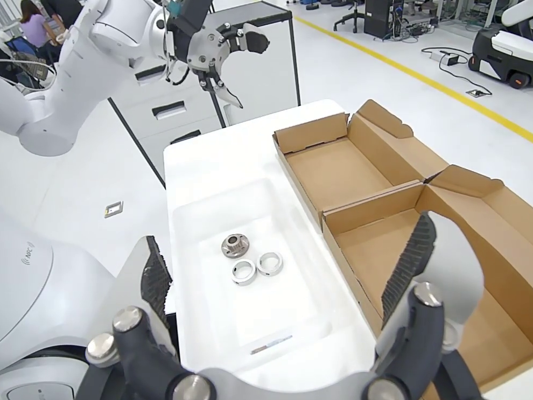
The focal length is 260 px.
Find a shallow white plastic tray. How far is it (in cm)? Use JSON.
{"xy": [242, 328], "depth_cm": 42.1}
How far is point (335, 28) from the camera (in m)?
3.470
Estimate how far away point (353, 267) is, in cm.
46.8
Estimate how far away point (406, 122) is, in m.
1.942
